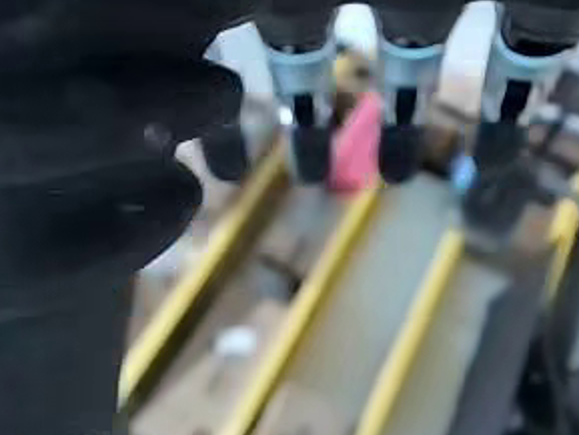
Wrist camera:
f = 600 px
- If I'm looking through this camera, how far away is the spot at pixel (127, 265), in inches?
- I'd say 3 inches.
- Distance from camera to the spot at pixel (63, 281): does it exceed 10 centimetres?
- no
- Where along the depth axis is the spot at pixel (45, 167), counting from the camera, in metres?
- I'd say 0.06 metres.
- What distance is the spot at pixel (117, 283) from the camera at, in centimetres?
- 8 centimetres or so.
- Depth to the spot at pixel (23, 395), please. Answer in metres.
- 0.08 metres, roughly.
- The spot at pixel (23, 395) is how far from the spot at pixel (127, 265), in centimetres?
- Best guess: 3 centimetres.
